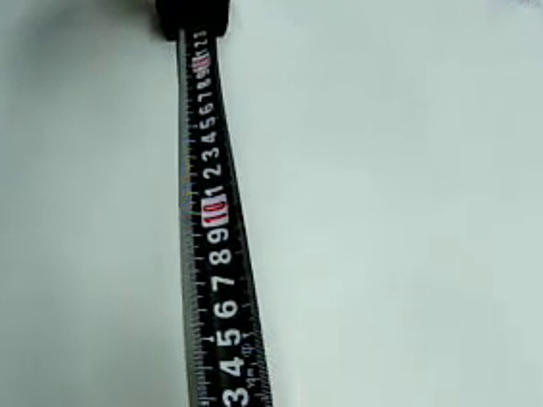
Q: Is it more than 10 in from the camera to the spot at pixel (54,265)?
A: no
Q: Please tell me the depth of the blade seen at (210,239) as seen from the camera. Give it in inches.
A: ~6.1 in
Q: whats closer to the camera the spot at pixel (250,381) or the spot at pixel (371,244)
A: the spot at pixel (250,381)
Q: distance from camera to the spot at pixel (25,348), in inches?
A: ~5.3 in
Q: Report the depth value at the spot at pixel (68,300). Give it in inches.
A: ~5.8 in
